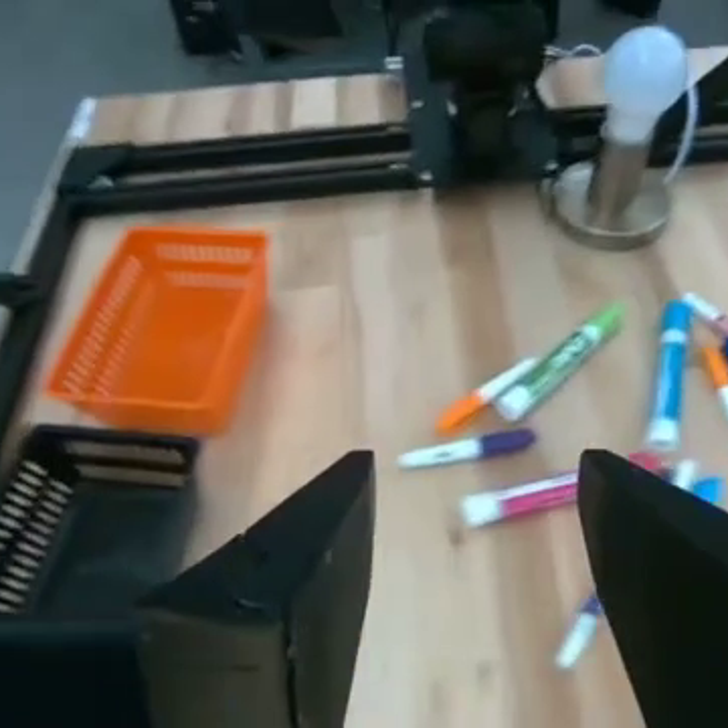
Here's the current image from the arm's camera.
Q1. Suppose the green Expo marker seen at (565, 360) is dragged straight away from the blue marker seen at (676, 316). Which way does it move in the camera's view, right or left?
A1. left

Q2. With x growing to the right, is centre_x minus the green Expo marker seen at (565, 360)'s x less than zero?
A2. yes

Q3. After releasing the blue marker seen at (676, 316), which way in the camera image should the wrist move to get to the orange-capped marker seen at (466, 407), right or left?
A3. left

